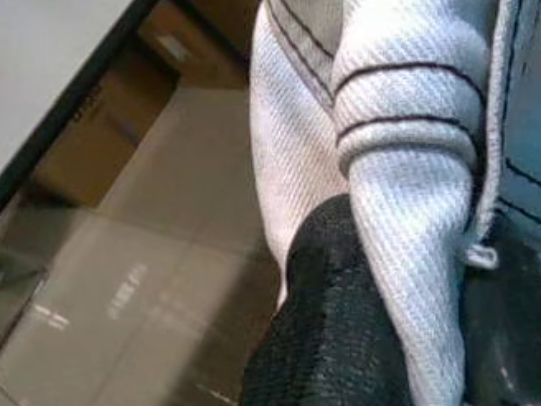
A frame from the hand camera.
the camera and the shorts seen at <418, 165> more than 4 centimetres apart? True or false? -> True.
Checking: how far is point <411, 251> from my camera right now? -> 6.2 centimetres.
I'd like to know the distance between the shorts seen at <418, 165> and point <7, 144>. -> 68.5 centimetres.
